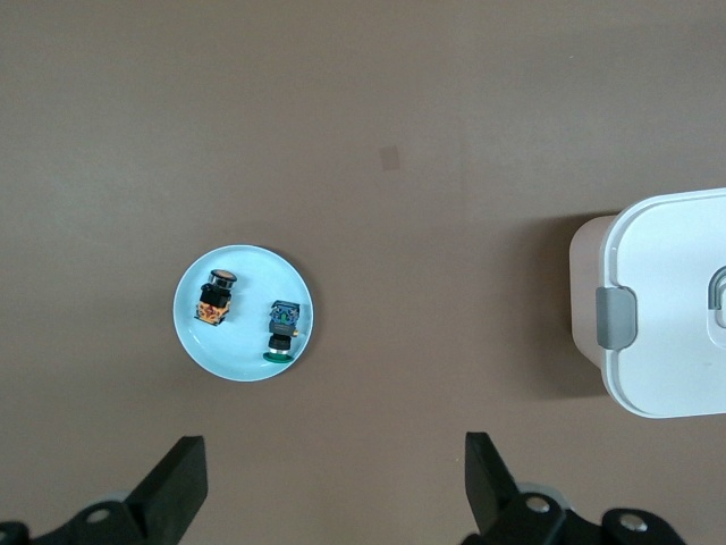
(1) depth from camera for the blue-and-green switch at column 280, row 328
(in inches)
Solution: The camera is 22.4 inches from the blue-and-green switch at column 280, row 328.
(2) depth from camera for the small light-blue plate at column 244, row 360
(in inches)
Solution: The camera is 23.8 inches from the small light-blue plate at column 244, row 360.
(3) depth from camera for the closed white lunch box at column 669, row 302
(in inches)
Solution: The camera is 17.4 inches from the closed white lunch box at column 669, row 302.
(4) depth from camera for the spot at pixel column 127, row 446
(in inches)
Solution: The camera is 24.6 inches from the spot at pixel column 127, row 446.
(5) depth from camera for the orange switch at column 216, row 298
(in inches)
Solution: The camera is 22.2 inches from the orange switch at column 216, row 298.
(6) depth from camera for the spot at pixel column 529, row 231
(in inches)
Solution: The camera is 23.0 inches from the spot at pixel column 529, row 231.
